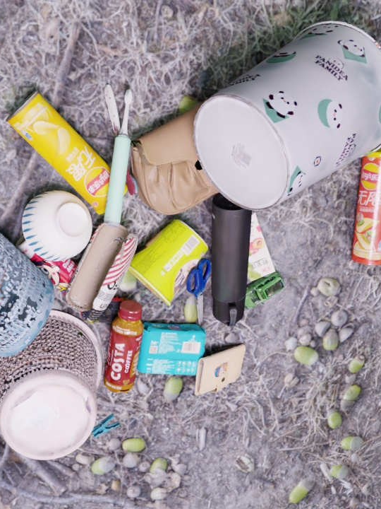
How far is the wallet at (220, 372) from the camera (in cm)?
123.5
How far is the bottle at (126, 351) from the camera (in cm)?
115.7
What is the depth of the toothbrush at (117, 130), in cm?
106.3
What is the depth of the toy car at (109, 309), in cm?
116.2
